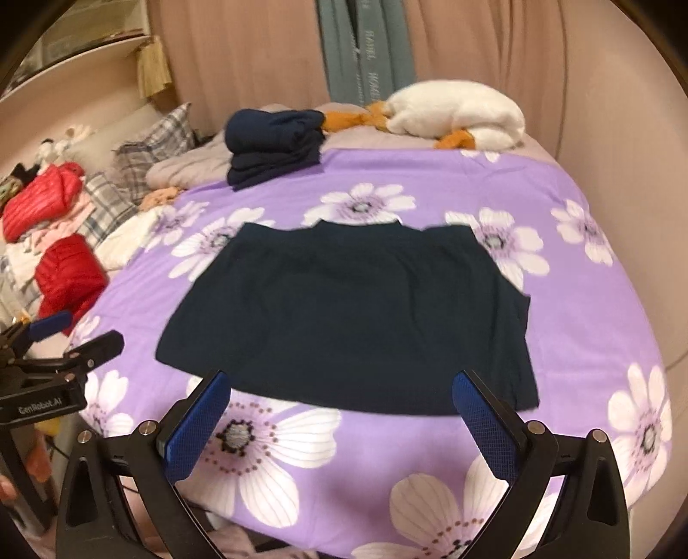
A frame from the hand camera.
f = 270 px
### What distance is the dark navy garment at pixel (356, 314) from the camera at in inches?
13.1 inches

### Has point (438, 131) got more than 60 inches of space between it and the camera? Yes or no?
no

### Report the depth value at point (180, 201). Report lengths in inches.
30.1 inches

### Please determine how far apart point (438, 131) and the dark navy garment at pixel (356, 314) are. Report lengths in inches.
27.4 inches

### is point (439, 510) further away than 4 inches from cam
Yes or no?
yes

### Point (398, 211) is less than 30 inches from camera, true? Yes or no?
yes

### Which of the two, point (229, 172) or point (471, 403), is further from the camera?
point (229, 172)

